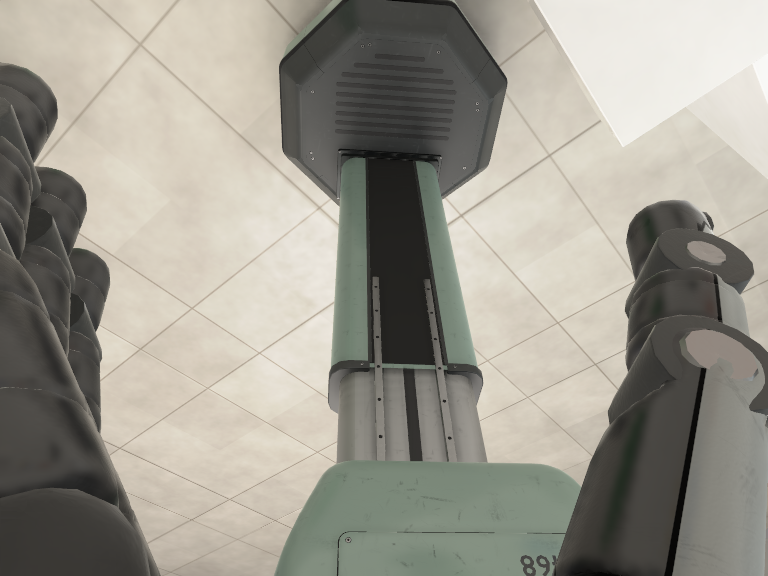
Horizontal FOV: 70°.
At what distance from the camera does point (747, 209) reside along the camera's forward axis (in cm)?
175.8

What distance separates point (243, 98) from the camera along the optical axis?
147.2 cm

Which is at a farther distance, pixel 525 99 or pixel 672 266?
pixel 525 99

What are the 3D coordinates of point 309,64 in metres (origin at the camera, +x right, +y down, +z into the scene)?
(-0.164, -0.491, 1.195)

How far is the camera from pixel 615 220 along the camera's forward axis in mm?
1770

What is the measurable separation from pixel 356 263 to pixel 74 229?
865 mm

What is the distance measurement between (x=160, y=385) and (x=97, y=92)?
1.218 metres

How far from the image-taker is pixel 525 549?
418mm

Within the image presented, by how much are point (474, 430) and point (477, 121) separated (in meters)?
0.791

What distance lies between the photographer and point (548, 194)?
169.8 centimetres

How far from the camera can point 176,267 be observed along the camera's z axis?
6.033ft

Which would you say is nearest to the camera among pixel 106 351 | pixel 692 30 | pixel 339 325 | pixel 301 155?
pixel 692 30

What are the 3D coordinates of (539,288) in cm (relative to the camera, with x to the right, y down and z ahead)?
(55.8, 0.2, 195.1)

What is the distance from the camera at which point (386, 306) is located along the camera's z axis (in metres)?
0.902

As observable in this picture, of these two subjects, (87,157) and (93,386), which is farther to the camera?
(87,157)

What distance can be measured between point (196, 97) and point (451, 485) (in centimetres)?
133.5

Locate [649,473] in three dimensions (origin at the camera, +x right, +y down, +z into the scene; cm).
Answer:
(3.5, 2.5, 7.3)

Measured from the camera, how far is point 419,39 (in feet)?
3.761

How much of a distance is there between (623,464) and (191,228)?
179.8 centimetres

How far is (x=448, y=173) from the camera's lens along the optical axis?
1353 millimetres

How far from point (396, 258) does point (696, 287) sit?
90.2 centimetres

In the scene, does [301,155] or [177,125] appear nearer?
[301,155]

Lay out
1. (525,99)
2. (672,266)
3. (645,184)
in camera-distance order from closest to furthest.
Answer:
(672,266) < (525,99) < (645,184)
